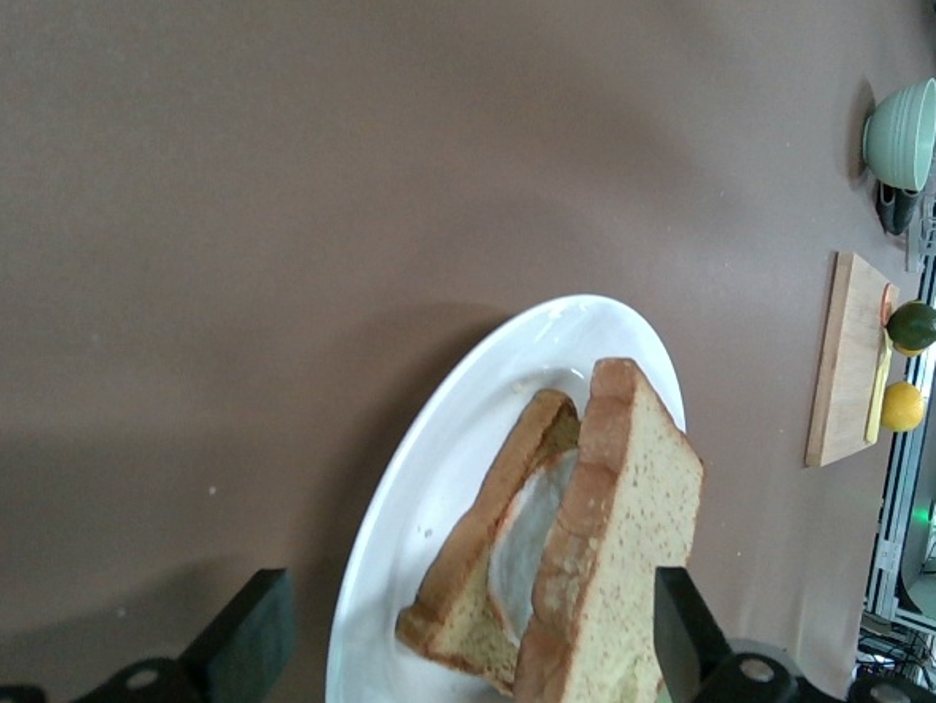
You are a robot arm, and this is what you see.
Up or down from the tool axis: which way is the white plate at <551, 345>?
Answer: It's up.
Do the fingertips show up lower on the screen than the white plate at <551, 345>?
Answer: Yep.
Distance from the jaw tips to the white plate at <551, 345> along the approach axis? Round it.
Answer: Close to 0.08 meters.
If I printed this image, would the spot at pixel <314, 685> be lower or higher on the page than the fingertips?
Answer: The spot at pixel <314, 685> is lower in the image.
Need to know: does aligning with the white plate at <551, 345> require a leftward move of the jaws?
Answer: Nope.
